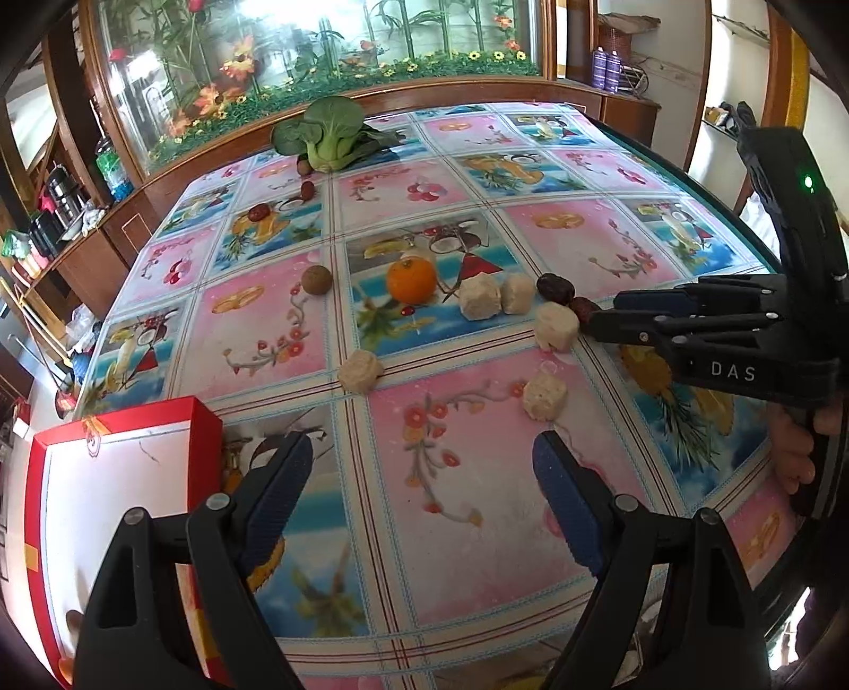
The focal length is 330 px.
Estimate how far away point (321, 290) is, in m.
0.226
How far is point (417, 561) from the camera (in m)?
0.124
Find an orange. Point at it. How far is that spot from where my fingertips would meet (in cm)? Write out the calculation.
Where the fingertips would meet: pixel (420, 435), depth ≈ 13.1 cm
Orange: pixel (411, 278), depth ≈ 20.0 cm
Ahead = object depth − fingertip depth = 20.0 − 13.1 = 6.9 cm
Right of the fingertips ≈ -0.6 cm
Down from the fingertips ≈ -7.9 cm
Straight-line distance = √(ahead² + right² + down²) = √(6.9² + (-0.6)² + (-7.9)²) = 10.5 cm
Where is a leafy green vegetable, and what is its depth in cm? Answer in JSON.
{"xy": [331, 132], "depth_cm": 33.1}
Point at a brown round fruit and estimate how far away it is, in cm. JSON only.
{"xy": [317, 278], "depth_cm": 22.0}
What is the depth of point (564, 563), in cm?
11.3
